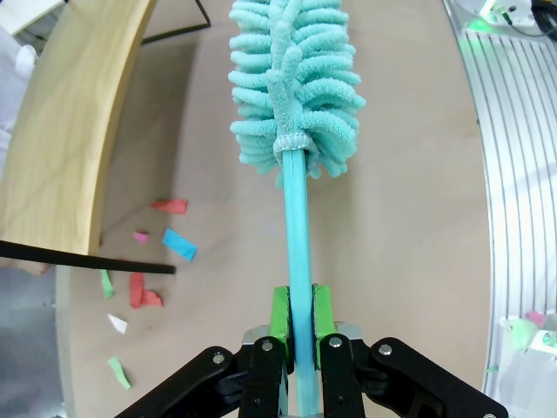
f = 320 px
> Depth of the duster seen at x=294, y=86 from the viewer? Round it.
12 cm.
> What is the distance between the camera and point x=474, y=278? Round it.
32 cm.
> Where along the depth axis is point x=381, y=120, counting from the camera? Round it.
38 cm.
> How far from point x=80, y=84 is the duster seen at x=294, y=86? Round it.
29 cm.
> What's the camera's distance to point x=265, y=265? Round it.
37 cm.
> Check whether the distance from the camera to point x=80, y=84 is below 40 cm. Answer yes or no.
Yes.
